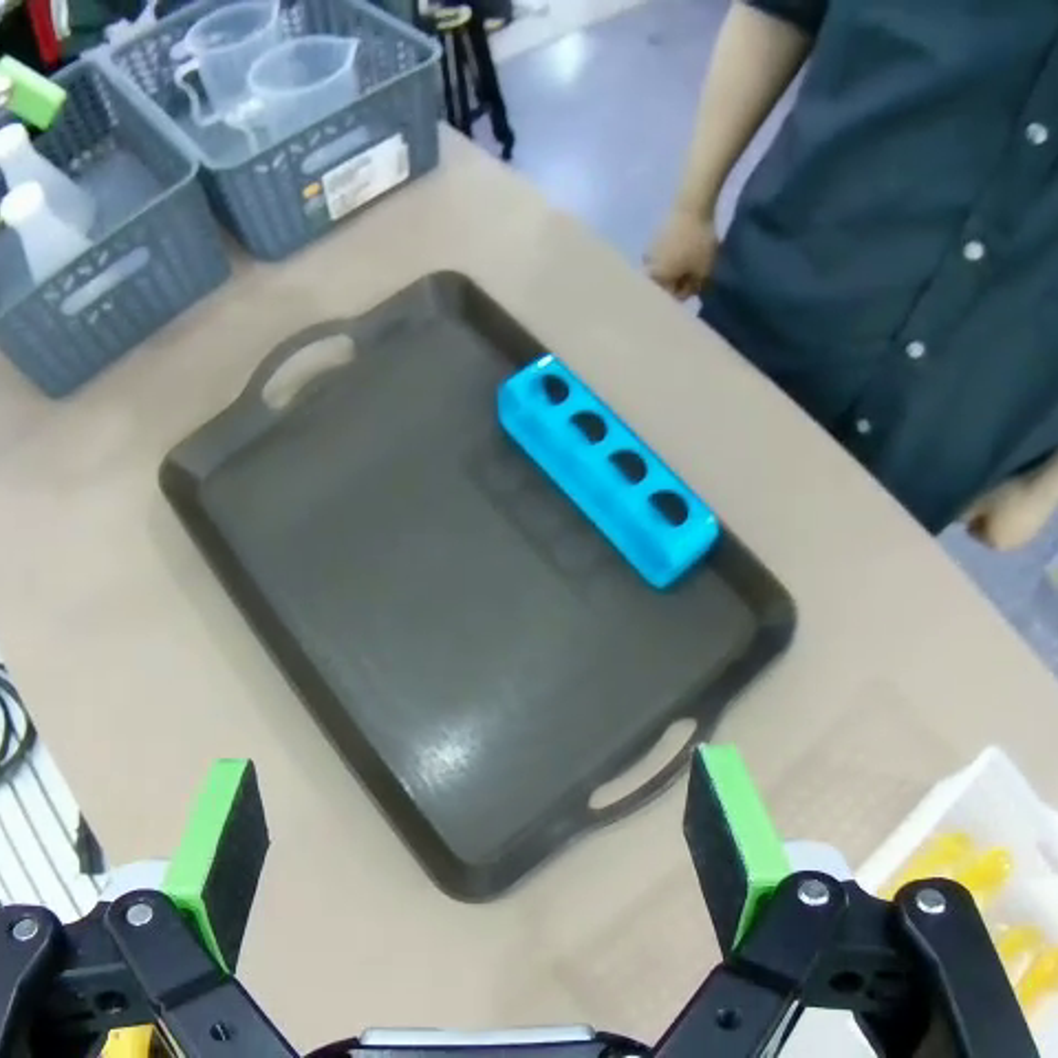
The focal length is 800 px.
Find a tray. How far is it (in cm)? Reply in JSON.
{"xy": [474, 649], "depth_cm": 51.9}
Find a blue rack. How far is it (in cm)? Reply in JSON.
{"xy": [635, 501], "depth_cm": 48.7}
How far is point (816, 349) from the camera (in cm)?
60.3
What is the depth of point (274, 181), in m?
0.59
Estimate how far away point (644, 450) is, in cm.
49.9
